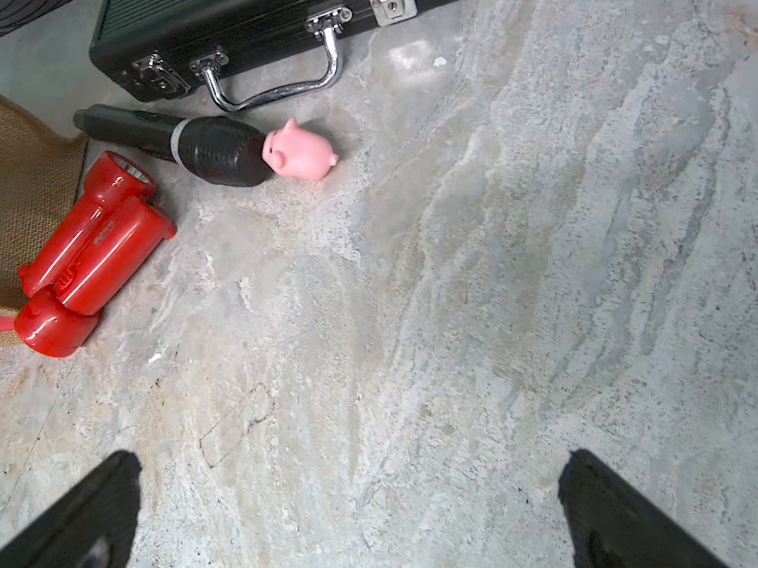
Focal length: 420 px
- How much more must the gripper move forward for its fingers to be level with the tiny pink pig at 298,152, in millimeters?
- ~202 millimeters
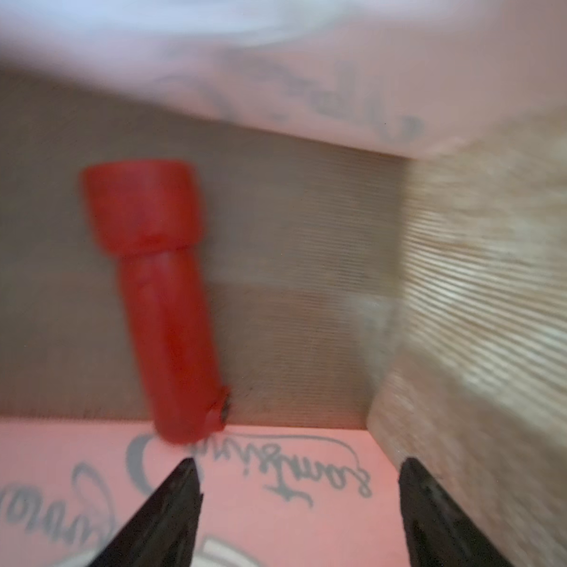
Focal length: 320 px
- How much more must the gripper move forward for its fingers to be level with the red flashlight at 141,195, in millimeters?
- ~74 millimeters
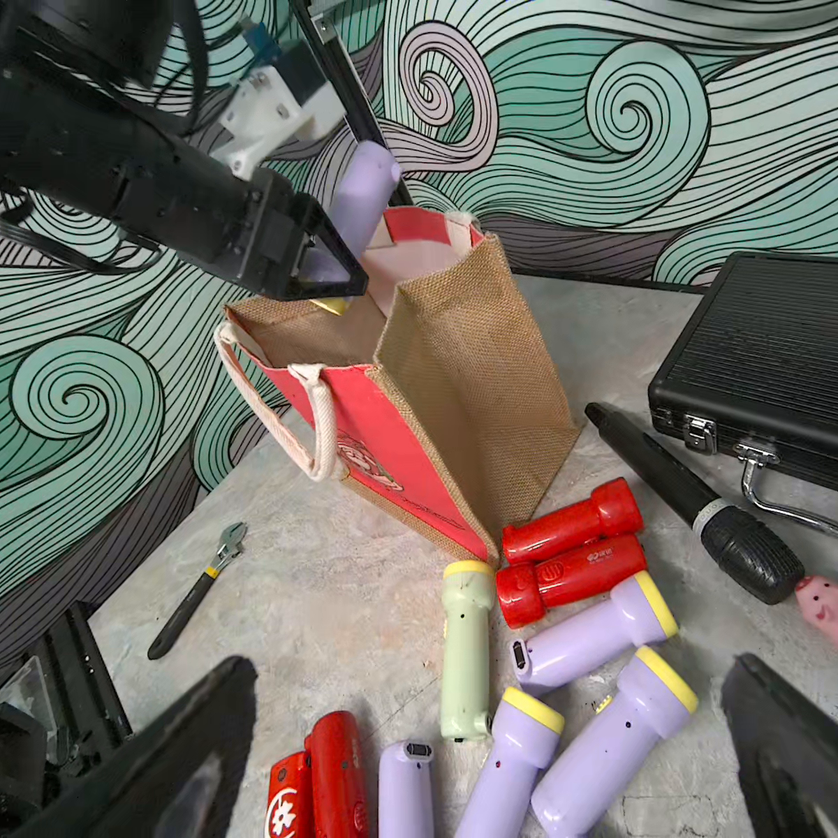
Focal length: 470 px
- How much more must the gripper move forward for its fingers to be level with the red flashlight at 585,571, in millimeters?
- ~226 millimeters
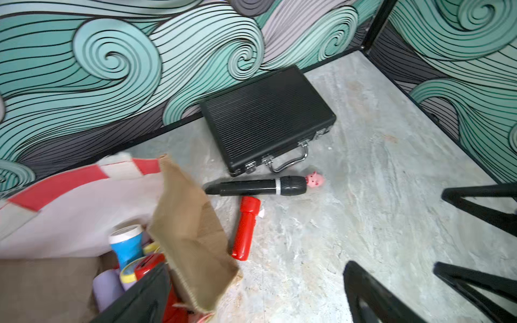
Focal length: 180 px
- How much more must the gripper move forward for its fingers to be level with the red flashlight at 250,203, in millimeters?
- ~253 millimeters
